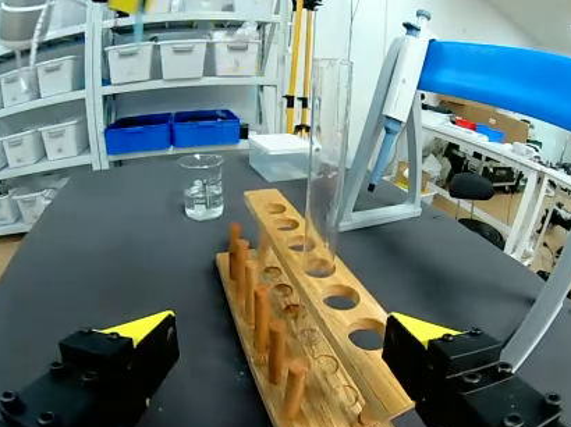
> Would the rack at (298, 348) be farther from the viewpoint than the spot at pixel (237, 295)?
No
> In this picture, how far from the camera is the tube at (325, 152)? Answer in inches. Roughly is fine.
6 in
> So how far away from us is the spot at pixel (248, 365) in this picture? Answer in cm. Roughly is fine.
20 cm
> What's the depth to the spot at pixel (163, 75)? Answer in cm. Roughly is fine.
145 cm
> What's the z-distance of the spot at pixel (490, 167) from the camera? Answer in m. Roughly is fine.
2.60 m
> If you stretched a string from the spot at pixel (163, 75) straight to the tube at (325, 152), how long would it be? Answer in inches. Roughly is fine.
65 in
